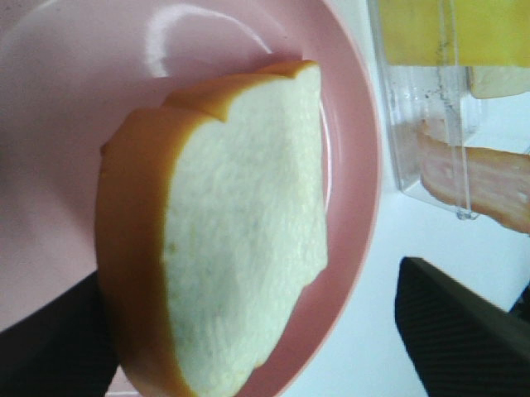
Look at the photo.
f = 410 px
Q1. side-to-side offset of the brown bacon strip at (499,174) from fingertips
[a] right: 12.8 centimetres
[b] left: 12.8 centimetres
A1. [a] right: 12.8 centimetres

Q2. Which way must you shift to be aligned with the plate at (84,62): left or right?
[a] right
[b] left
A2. [b] left

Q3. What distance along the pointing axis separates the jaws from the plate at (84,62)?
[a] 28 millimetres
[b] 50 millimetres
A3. [b] 50 millimetres

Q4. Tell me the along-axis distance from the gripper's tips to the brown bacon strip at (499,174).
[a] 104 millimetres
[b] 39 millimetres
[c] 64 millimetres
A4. [a] 104 millimetres

